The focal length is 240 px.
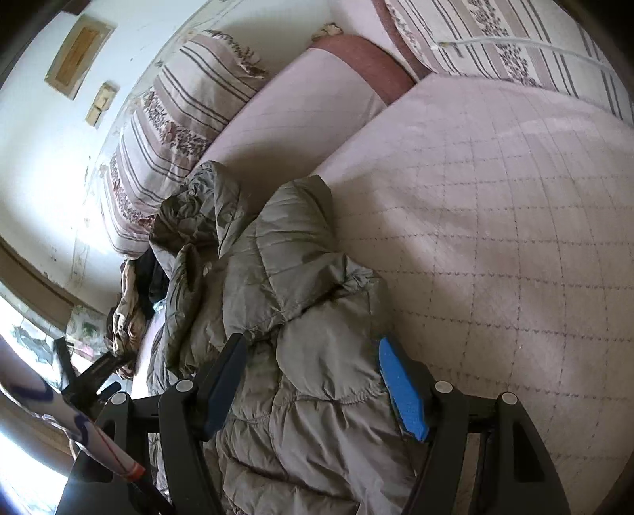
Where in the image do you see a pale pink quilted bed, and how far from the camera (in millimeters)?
(495, 206), 154 millimeters

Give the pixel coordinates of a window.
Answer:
[24,329]

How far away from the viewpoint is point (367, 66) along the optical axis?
14.37 inches

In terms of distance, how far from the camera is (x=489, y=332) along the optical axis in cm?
12.1

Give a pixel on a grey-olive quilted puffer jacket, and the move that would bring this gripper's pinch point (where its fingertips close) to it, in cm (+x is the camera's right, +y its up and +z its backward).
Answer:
(277, 285), offset (-3.2, 2.5, -8.2)

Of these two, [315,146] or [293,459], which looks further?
[315,146]

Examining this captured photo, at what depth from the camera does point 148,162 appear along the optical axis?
49.0 cm

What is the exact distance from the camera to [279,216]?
0.855ft

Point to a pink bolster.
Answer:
[357, 52]

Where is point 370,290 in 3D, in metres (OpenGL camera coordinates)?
(0.040, -0.012, -0.169)

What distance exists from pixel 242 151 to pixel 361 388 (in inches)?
20.57

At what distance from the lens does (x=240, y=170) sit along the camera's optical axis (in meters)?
0.493

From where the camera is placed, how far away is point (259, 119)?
0.449 metres

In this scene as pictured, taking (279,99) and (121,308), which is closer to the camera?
(279,99)

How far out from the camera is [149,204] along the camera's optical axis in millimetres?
569

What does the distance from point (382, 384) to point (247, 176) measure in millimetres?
504

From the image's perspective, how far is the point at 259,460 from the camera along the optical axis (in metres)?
0.146

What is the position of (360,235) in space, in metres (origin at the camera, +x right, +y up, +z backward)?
(0.051, 0.040, -0.256)

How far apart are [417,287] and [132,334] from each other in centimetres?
103.8

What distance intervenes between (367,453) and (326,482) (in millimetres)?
45

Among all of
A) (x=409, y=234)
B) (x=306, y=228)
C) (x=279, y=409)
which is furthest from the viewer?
(x=306, y=228)
